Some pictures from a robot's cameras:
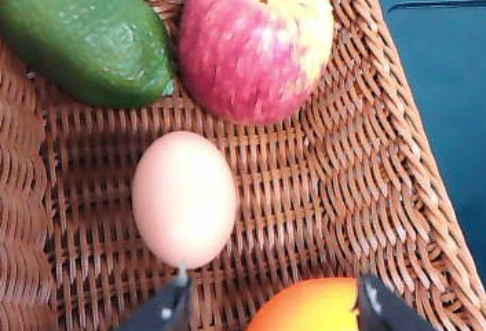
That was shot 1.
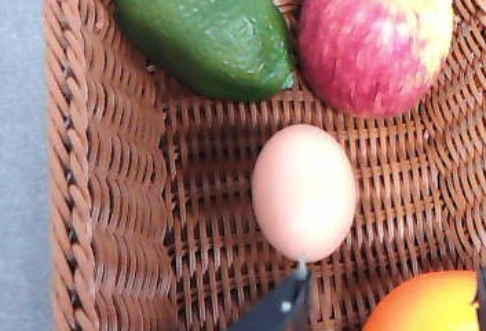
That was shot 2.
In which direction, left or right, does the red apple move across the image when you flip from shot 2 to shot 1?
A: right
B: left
B
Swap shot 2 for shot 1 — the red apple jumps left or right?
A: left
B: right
A
